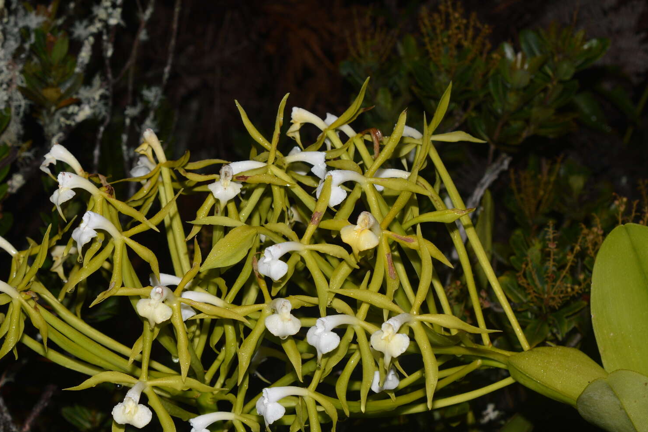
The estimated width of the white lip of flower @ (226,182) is 0.7 inches.
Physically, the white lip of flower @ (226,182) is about 1.4 inches in length.
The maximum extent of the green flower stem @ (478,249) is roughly 5.7 inches.
